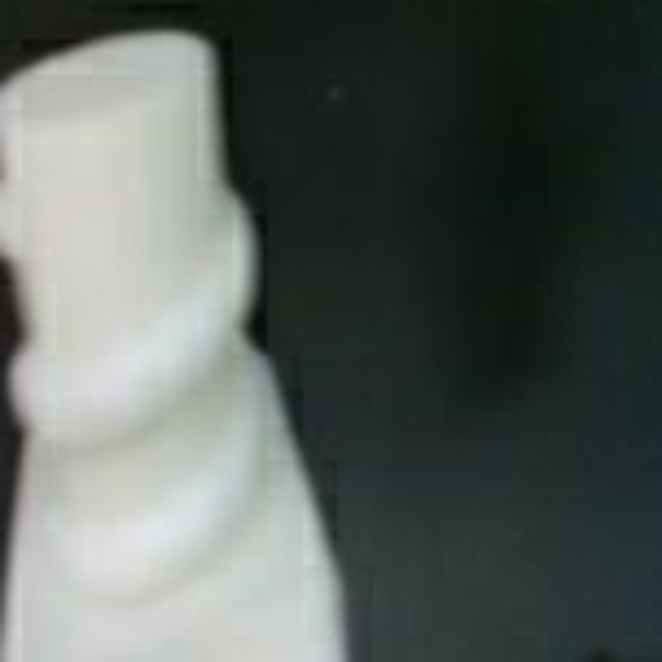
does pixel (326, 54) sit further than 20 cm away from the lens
No.
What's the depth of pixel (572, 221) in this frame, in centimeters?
~11.0 cm.
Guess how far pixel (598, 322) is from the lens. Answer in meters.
~0.115 m.
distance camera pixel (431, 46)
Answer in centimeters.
~9.8 cm.
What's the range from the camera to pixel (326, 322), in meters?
~0.102 m.
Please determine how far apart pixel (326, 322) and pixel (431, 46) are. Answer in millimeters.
~26 mm.
